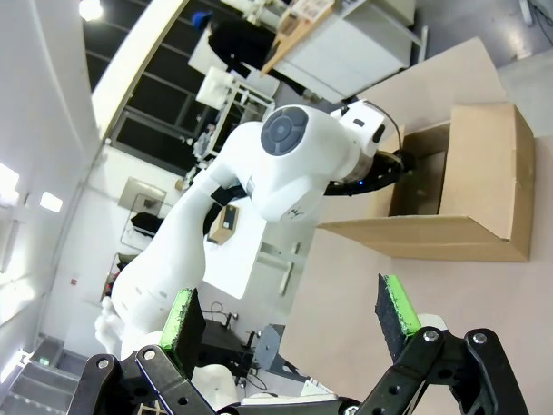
Q: Find the distance between the spot at x=221, y=56 and the camera. In millimetres, please.
A: 3170 millimetres.
Q: Find the distance between the spot at x=548, y=301 and the camera. In millimetres, please.
A: 374 millimetres.
Q: Find the distance between the spot at x=415, y=34 and the camera. In millimetres, please.
A: 2315 millimetres.
Q: Find the distance between the spot at x=285, y=146 and the camera. In millimetres, please.
A: 397 millimetres.
Q: Find the distance between the spot at x=271, y=356 and the camera. In millimetres, please.
A: 1812 millimetres.
Q: Find the distance between the spot at x=491, y=180 and the camera. In millimetres, please.
A: 432 millimetres.
Q: depth of the spot at x=508, y=299
In millimetres, please.
A: 443 millimetres.
Q: need distance the spot at x=491, y=180 to the spot at x=221, y=56
In millimetres, please.
A: 3260 millimetres.
